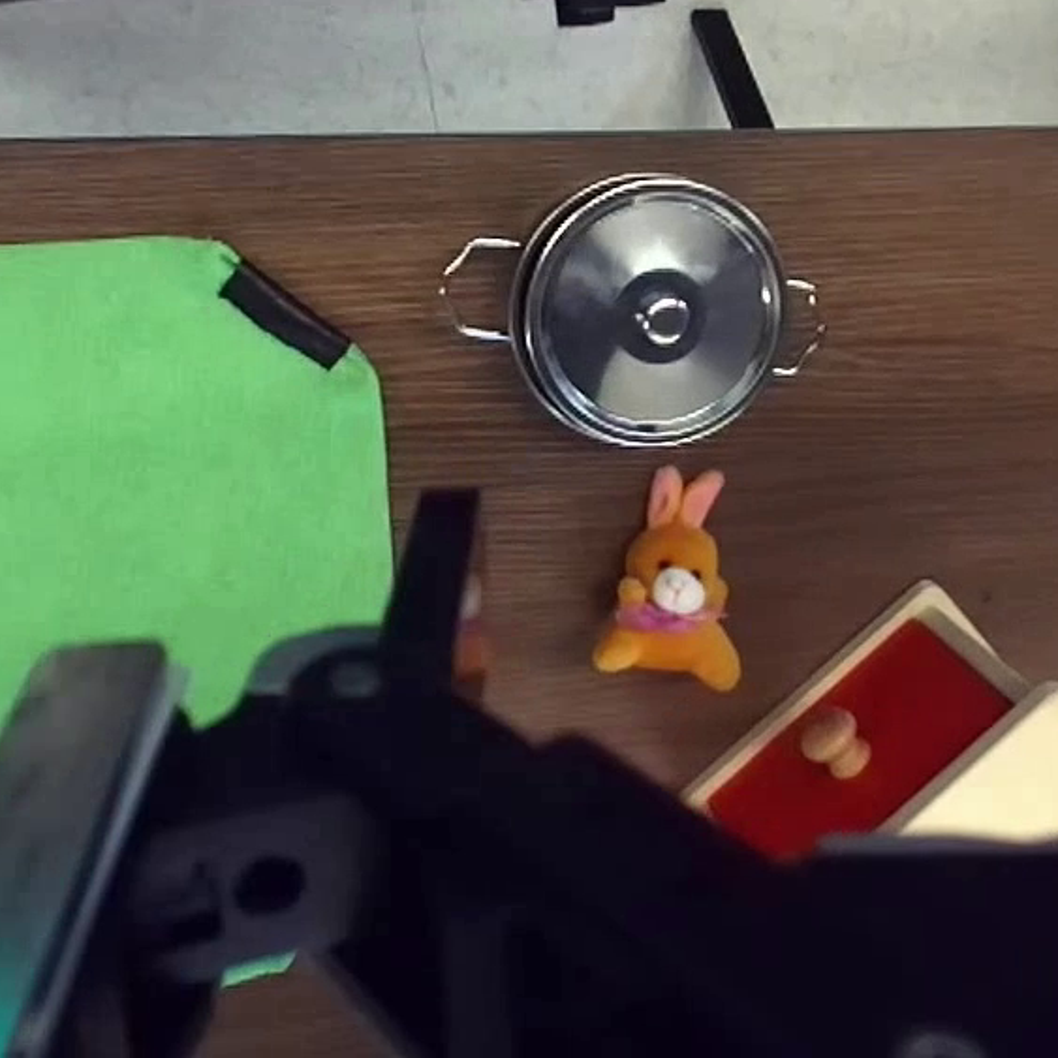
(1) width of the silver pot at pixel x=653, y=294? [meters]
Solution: roughly 0.103 m
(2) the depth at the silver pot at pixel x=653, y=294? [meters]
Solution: roughly 0.502 m
